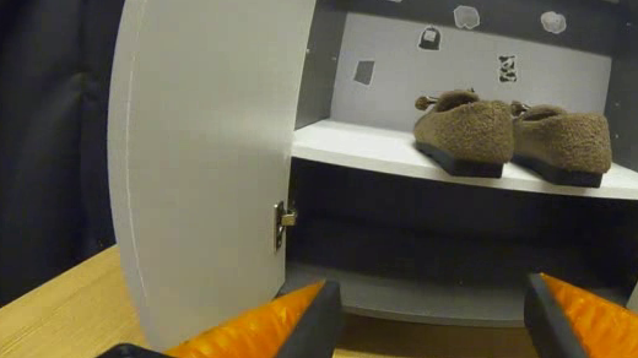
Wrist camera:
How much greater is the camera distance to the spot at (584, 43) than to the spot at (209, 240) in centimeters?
approximately 24 centimeters

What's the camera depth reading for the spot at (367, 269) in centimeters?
approximately 57 centimeters

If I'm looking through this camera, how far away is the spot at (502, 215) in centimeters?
approximately 67 centimeters

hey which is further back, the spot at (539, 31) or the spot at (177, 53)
the spot at (539, 31)

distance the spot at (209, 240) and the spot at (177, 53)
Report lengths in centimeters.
approximately 17 centimeters

